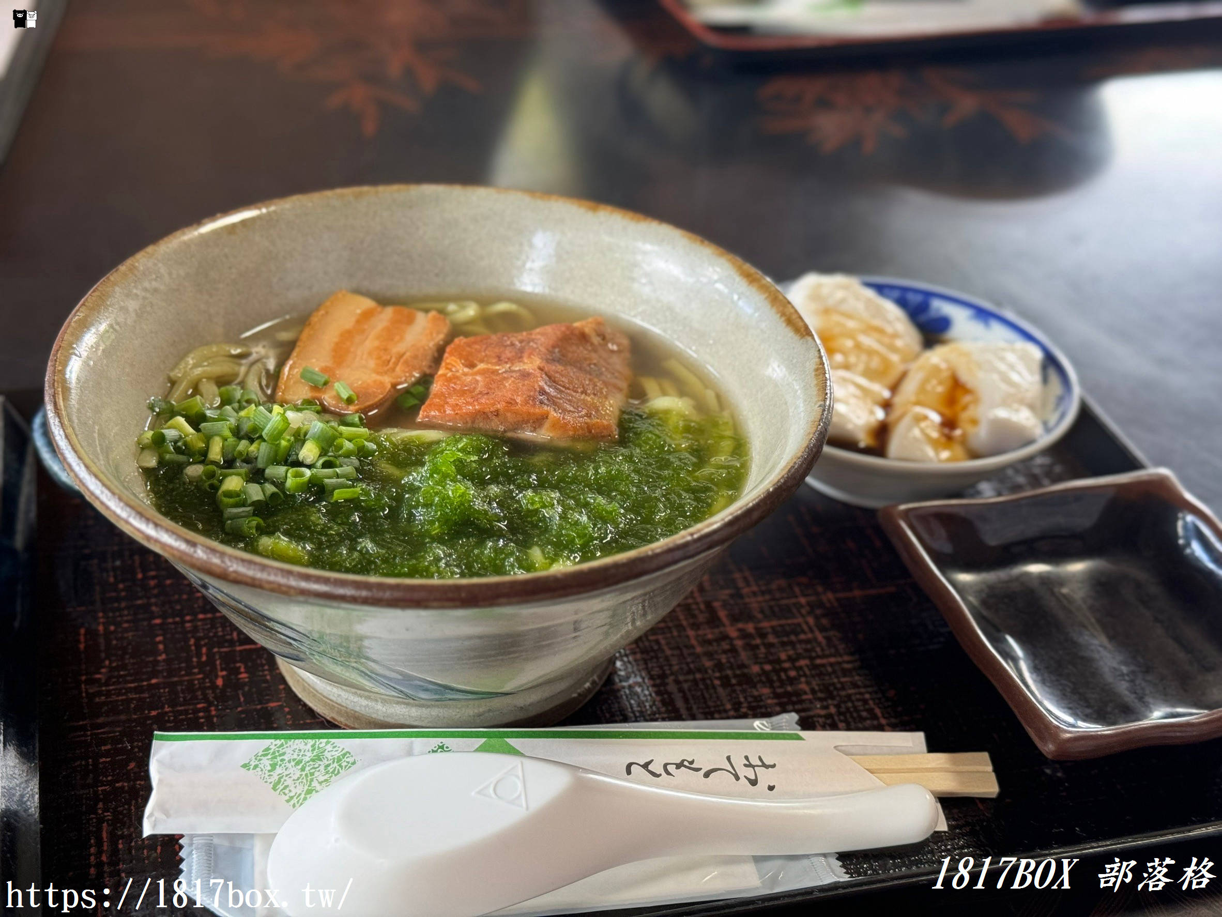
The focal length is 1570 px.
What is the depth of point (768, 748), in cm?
40.3
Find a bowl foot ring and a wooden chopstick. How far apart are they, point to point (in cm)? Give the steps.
Bowl foot ring: pixel (445, 711), depth ~ 40.1 cm
Wooden chopstick: pixel (936, 772), depth ~ 41.1 cm
Gap across the image ~ 12.9 cm
Depth gap = 41.1 - 40.1 = 1.0 cm
Straight-line distance = sqrt(gap across the image**2 + depth gap**2) = sqrt(12.9**2 + 1.0**2) = 12.9 cm
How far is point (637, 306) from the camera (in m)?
0.488
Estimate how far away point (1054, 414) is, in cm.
53.7
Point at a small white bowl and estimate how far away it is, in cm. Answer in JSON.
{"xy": [948, 474], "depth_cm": 50.2}
